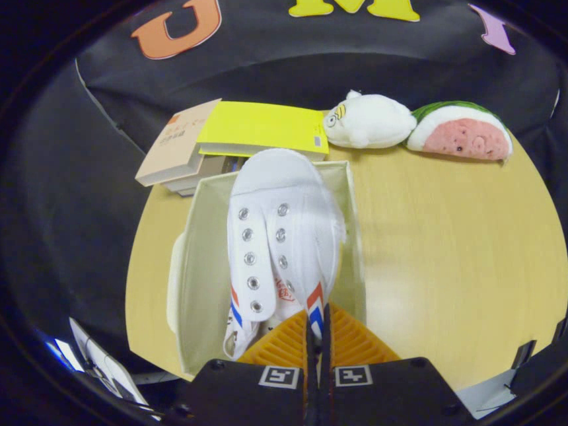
camera depth of the tan book at pixel x=176, y=146 (centimetres): 37.5
camera depth of the counter at pixel x=458, y=246 (centimetres): 24.0
camera depth of the spot at pixel x=366, y=125 (centimetres): 31.9
camera depth of the spot at pixel x=286, y=339 (centimetres): 9.4
camera depth of the spot at pixel x=261, y=362 (centimetres): 7.3
camera depth of the spot at pixel x=228, y=176 (centimetres): 23.5
